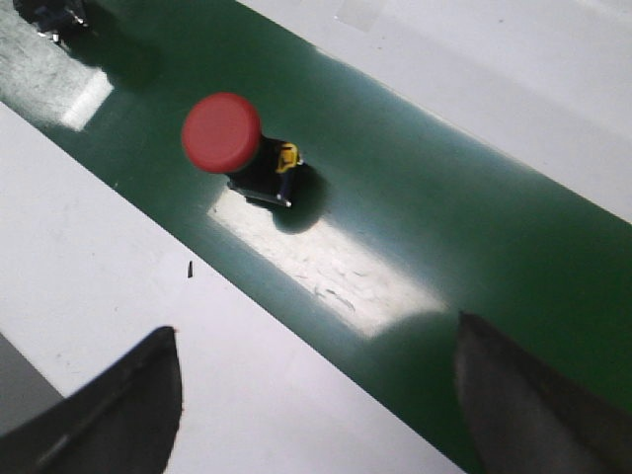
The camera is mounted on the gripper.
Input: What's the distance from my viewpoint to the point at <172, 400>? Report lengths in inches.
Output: The estimated depth of the point at <172, 400> from the camera is 4.2 inches.
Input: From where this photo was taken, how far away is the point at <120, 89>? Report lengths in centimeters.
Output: From where the picture was taken, the point at <120, 89> is about 32.6 centimeters away.
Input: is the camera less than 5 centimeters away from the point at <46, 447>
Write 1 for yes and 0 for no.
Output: 0
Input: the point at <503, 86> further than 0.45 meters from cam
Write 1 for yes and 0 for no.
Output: 0
